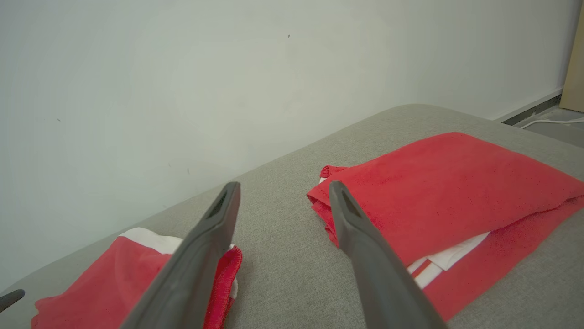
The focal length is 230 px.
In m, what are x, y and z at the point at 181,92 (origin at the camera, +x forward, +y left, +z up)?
(0.509, 0.250, 0.161)

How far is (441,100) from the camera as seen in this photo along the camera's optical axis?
0.657m

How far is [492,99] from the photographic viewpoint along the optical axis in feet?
2.302

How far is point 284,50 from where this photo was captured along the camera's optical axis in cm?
51.7

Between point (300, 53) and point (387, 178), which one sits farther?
point (300, 53)

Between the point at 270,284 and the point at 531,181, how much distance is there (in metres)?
0.252

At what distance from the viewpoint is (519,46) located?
63.5 centimetres

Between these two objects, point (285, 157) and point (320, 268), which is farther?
point (285, 157)

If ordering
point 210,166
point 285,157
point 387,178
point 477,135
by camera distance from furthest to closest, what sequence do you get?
1. point 210,166
2. point 285,157
3. point 477,135
4. point 387,178

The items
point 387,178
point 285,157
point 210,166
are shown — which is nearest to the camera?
point 387,178

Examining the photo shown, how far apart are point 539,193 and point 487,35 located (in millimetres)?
664

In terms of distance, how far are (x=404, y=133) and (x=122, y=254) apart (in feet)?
1.459

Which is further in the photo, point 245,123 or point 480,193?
point 245,123

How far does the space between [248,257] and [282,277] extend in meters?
0.051

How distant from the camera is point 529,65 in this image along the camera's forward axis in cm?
67.1

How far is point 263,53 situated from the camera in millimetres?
510

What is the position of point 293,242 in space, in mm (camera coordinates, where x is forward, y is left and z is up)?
(244, -2, -85)

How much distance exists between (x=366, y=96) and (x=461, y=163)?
41.6cm

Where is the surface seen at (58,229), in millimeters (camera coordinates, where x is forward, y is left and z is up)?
(578, 632, -177)

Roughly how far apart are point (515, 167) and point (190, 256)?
27.8 cm

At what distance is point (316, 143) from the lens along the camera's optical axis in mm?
442

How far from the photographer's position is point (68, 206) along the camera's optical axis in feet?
1.835

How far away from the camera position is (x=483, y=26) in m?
0.588
